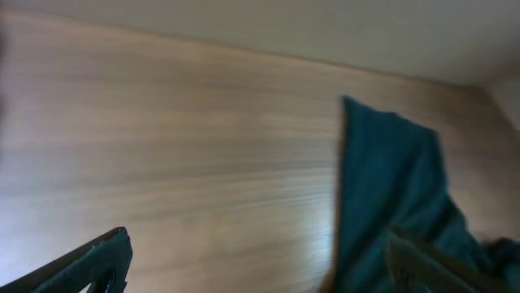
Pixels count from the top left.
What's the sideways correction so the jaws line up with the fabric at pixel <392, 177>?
right by 22.5cm

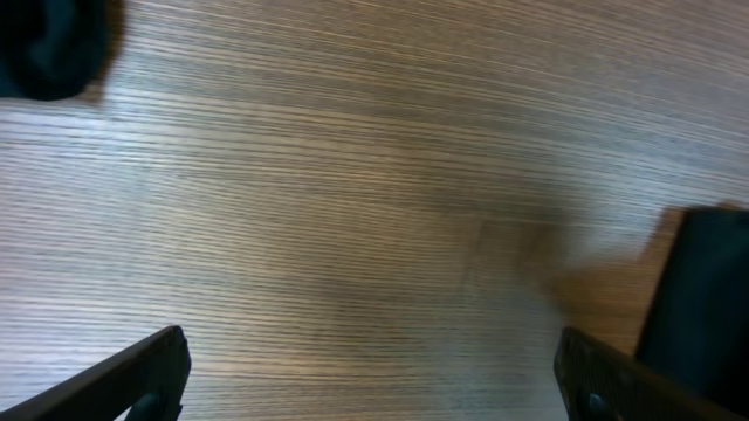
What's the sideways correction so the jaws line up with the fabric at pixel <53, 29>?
left by 11.2cm

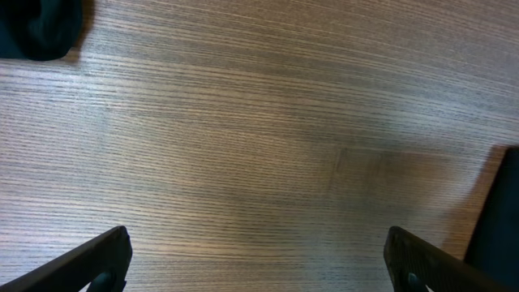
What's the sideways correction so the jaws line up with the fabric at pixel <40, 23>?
left by 10.9cm

